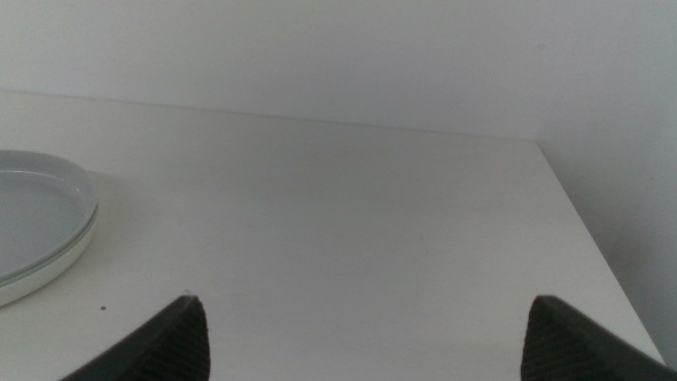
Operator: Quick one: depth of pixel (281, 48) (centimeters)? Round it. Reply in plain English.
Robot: It's 59 cm away.
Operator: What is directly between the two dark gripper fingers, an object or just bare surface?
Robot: Just bare surface
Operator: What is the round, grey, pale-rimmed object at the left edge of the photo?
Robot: It looks like a shallow round dish or tray, only partly in view.
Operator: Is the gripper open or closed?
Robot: Open
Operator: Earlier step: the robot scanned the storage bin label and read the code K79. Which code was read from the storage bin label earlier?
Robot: K79
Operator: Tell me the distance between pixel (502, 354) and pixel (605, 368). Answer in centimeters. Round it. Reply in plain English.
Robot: Close to 26 cm.
